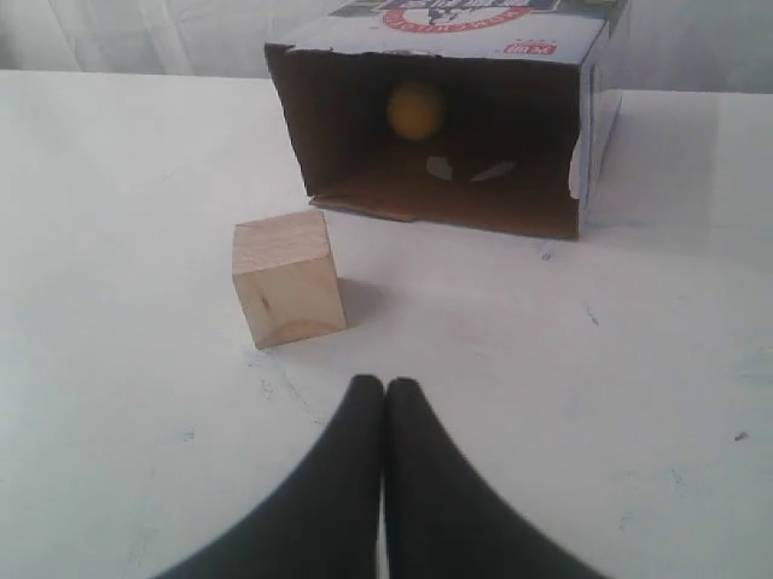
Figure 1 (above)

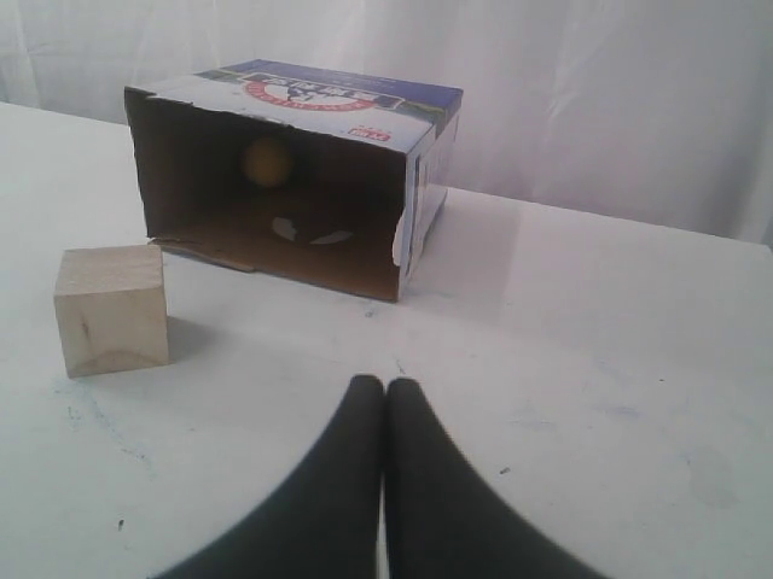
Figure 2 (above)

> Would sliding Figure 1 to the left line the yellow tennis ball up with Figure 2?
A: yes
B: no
A
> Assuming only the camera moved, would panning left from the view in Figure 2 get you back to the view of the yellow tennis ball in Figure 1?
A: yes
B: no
A
